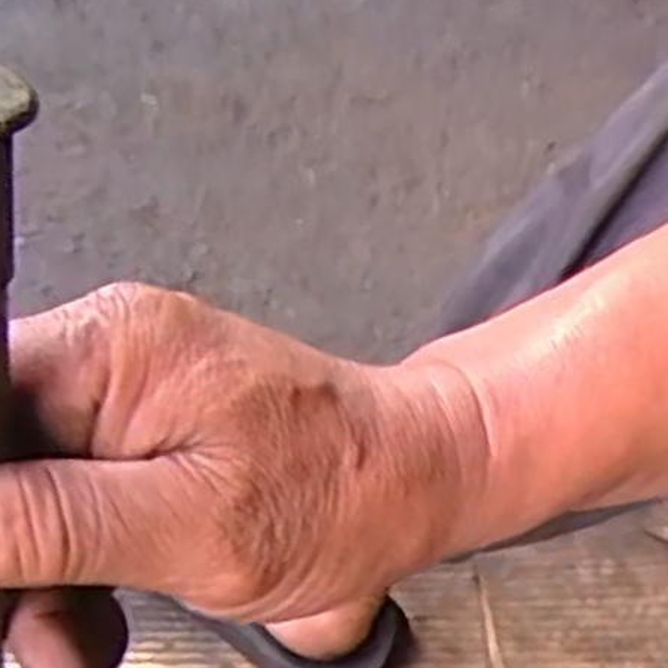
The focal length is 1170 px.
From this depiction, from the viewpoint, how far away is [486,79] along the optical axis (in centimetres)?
113.3

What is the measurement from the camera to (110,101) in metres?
1.03

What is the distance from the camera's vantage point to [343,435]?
0.779 feet

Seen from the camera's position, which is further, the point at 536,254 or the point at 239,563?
the point at 536,254

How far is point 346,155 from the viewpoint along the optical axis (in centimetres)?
102.2

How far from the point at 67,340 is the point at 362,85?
91.8 centimetres

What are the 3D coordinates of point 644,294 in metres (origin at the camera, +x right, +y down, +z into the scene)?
(0.072, -0.009, 0.275)

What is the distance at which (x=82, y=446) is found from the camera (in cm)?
23.0

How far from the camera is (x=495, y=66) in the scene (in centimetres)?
115.8

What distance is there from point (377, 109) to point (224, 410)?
2.874ft

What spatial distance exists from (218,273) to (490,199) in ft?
0.80

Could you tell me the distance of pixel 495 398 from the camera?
26.1 centimetres

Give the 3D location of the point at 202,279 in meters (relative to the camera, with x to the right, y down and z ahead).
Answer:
(-0.096, -0.039, 0.864)

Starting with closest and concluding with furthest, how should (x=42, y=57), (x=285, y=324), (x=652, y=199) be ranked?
1. (x=652, y=199)
2. (x=285, y=324)
3. (x=42, y=57)

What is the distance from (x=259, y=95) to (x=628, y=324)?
83.9 centimetres

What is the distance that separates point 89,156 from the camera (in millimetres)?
946

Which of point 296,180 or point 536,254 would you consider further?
point 296,180

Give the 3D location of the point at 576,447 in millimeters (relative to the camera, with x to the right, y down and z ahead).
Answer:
(55, 26, 262)

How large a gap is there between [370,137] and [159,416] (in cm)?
83.5

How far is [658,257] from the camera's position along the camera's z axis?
287mm

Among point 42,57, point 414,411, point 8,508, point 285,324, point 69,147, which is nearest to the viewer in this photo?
point 8,508

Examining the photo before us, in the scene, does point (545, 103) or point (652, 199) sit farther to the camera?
point (545, 103)

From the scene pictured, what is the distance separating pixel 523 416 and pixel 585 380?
0.056 feet
